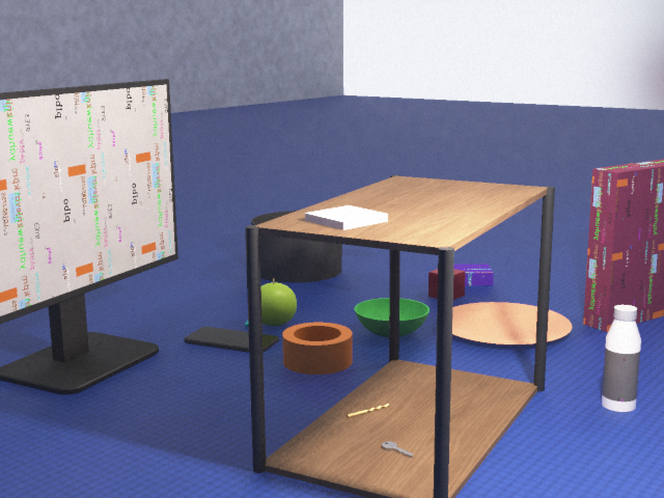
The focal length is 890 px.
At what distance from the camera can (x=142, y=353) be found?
4.756 ft

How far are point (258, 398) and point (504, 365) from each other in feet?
1.661

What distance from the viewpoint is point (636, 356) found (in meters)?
1.222

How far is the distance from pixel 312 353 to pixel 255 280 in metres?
0.379

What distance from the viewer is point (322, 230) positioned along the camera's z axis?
987mm

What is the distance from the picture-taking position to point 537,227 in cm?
237.7

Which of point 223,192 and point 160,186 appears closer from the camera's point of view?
point 160,186

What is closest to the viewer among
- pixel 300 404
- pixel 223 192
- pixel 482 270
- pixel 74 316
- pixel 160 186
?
pixel 300 404

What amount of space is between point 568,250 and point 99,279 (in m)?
1.165

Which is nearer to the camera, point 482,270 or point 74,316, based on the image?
point 74,316

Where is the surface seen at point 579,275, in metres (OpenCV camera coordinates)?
(0.531, 0.057, 1.918)

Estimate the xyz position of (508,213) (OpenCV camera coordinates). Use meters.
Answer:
(0.215, -0.043, 1.085)

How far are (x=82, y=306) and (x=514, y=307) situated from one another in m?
0.774

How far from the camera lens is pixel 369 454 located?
110.1 centimetres

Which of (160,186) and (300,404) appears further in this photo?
(160,186)

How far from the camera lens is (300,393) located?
1.309 metres

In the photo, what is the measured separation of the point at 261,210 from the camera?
2.641m

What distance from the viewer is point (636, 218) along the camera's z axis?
1.542 m

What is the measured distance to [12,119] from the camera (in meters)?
1.255

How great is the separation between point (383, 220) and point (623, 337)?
1.362ft

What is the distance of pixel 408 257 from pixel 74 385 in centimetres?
95.8

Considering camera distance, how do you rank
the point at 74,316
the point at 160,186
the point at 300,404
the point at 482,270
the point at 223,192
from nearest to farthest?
the point at 300,404 → the point at 74,316 → the point at 160,186 → the point at 482,270 → the point at 223,192

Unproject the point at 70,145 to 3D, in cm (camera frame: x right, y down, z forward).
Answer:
(-39.8, -15.7, 135.8)
